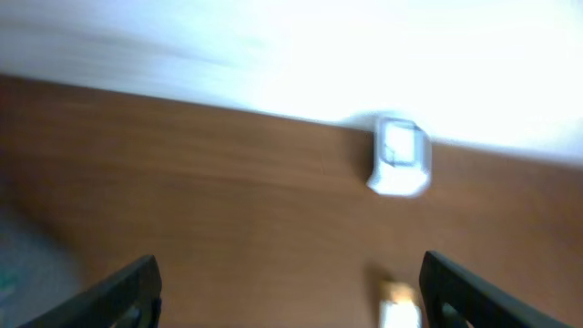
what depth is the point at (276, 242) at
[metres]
0.498 metres
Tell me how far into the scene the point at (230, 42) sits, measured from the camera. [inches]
17.8 inches
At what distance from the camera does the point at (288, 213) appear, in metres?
0.524 metres
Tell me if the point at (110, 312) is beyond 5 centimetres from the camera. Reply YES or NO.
YES
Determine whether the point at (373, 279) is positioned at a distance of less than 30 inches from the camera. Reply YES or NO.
YES
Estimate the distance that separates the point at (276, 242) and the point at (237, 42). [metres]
0.327 metres
